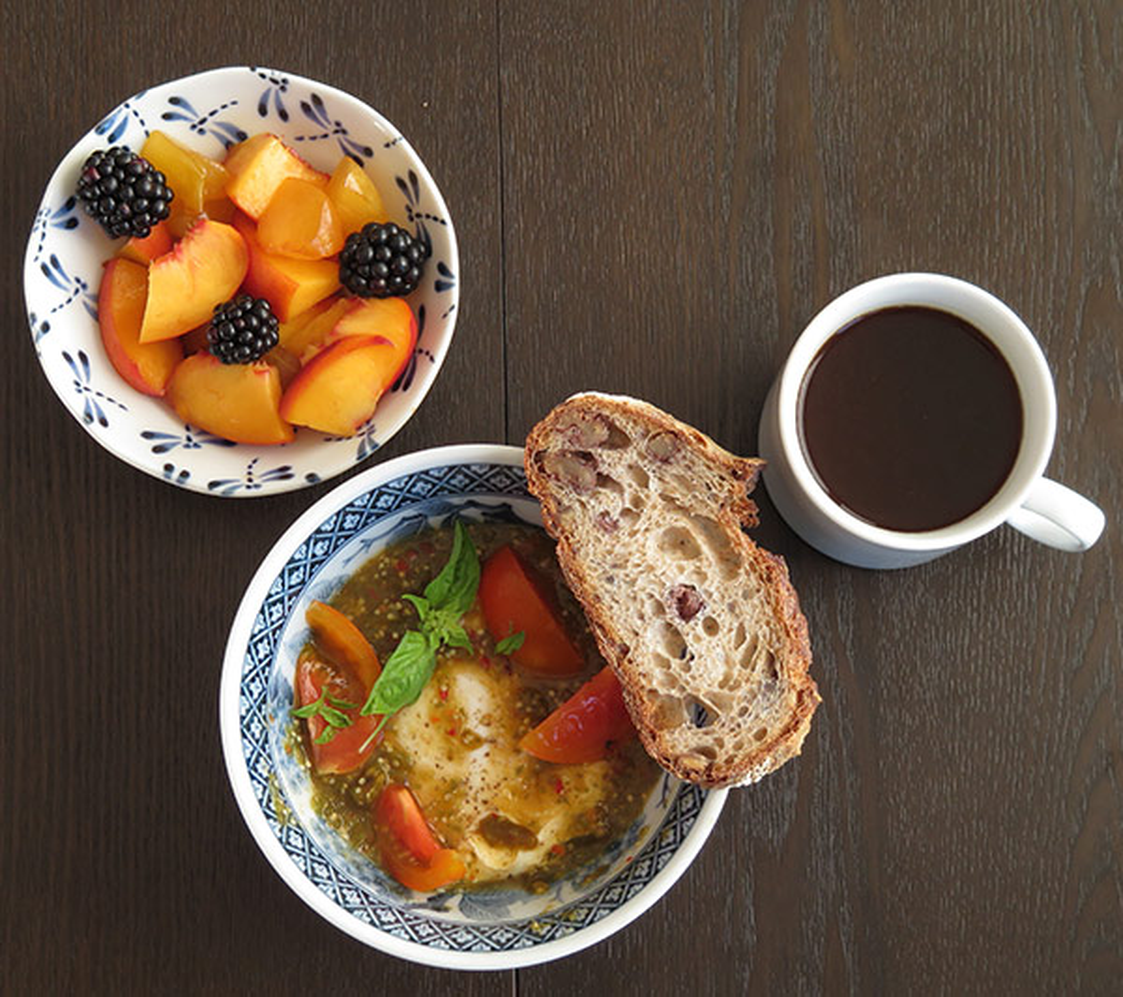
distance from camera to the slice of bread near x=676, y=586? 57.3 cm
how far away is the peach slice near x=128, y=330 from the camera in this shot 59.3 cm
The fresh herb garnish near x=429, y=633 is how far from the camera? 59.6 cm
